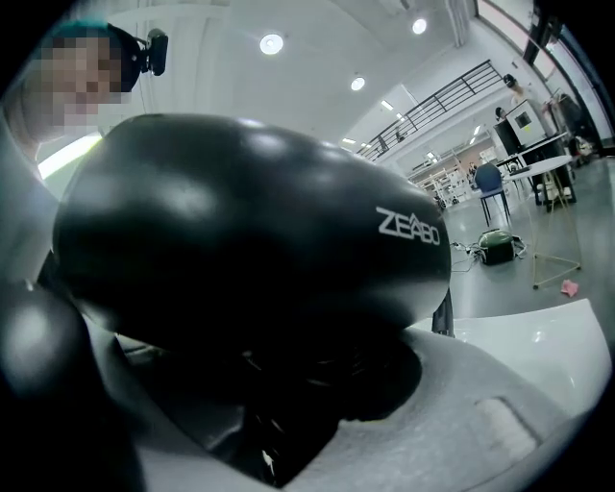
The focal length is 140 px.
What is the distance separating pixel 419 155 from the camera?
12.635 feet

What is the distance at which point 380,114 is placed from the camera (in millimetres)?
4149

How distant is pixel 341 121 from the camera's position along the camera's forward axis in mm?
4771

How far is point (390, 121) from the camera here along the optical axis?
4.104 m

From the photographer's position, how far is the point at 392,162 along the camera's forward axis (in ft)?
15.069

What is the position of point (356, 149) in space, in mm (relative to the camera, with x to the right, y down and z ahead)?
(2143, -3999, 5582)

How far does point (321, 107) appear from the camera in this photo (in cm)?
408.3

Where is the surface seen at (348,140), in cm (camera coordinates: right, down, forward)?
(176.4, -437.4, 551.2)

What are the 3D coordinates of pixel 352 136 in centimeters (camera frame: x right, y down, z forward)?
(189.1, -444.6, 531.4)

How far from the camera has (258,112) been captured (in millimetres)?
3744

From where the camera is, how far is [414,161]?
4107mm

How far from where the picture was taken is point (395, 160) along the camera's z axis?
447.3 centimetres
